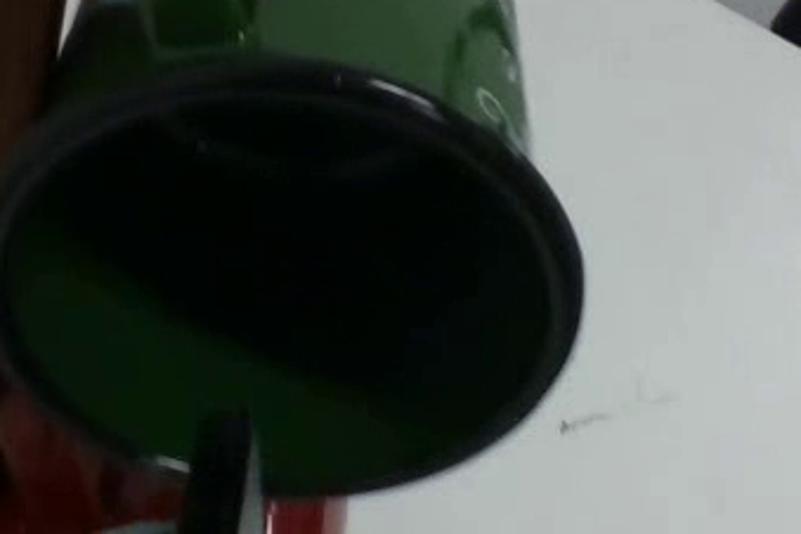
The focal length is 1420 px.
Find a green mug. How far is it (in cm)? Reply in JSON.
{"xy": [272, 209], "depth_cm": 26.0}
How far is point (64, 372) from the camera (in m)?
0.222
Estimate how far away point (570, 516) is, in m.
0.470
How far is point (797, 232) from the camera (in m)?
0.589
